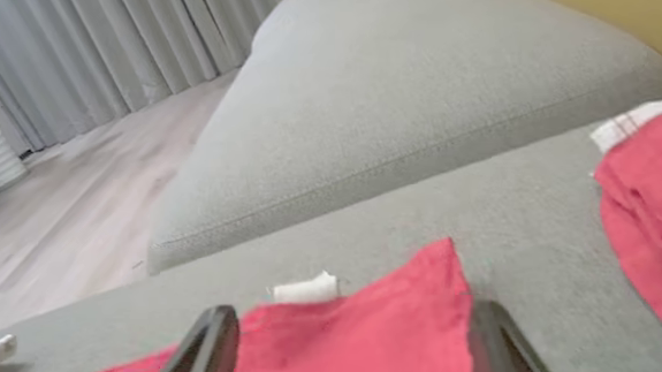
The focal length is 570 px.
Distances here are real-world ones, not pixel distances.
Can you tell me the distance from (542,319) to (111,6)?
12.491 ft

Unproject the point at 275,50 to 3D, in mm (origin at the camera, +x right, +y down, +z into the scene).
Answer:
(-104, -253, 1134)

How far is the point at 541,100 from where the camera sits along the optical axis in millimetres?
506

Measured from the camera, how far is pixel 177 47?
11.988 ft

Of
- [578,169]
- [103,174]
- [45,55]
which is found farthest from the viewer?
[45,55]

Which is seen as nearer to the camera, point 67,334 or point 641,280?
point 641,280

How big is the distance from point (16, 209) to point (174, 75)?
1.43 meters

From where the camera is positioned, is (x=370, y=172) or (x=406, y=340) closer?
(x=406, y=340)

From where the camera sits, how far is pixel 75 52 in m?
3.67

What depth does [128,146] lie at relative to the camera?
9.241ft

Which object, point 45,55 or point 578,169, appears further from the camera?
point 45,55

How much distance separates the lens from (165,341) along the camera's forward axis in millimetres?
283

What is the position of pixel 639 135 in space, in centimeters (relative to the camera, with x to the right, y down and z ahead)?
(12.3, -2.0, 22.9)

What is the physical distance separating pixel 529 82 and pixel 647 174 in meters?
0.34

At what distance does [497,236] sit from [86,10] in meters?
3.81

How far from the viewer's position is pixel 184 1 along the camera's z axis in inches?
140.28

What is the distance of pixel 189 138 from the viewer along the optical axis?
249.9 cm

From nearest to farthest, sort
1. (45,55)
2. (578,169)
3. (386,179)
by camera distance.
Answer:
1. (578,169)
2. (386,179)
3. (45,55)

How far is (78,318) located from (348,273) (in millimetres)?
203

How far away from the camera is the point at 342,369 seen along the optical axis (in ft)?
0.64

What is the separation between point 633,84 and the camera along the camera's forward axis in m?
0.50

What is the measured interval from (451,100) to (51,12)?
3.64m

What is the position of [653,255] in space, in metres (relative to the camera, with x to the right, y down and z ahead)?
(0.110, 0.023, 0.188)
